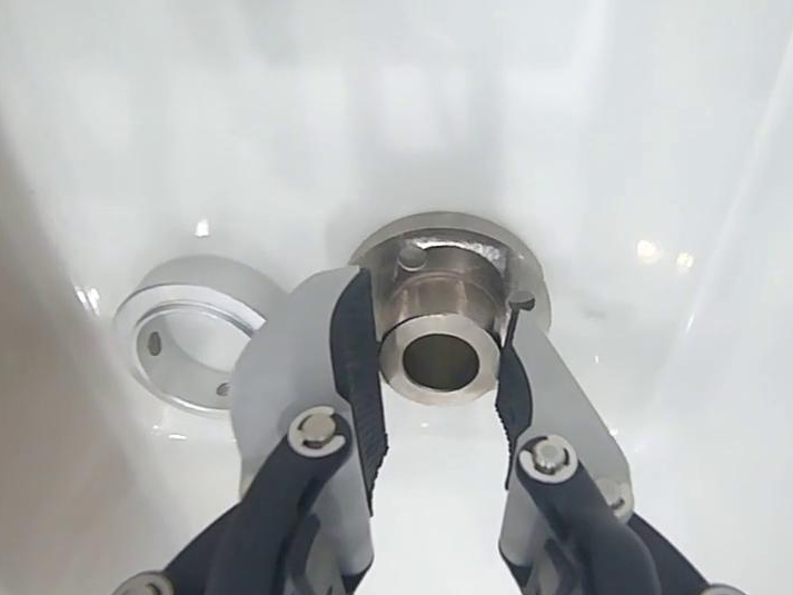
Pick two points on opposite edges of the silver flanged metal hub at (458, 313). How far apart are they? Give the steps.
True size ≈ 4.5 cm
Endpoints: (431, 213), (481, 394)
Size in the image = √((481 - 431)² + (394 - 213)²) = 188 px
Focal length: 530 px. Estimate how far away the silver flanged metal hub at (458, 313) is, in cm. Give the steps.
Depth = focal length · true size / size in the image = 530 · 4.5 / 188 = 12.7 cm
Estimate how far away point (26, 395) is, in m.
0.13
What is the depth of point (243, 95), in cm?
11.2
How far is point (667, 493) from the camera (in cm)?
19.3
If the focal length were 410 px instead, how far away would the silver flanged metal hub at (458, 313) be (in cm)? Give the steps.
Depth = focal length · true size / size in the image = 410 · 4.5 / 188 = 9.8 cm
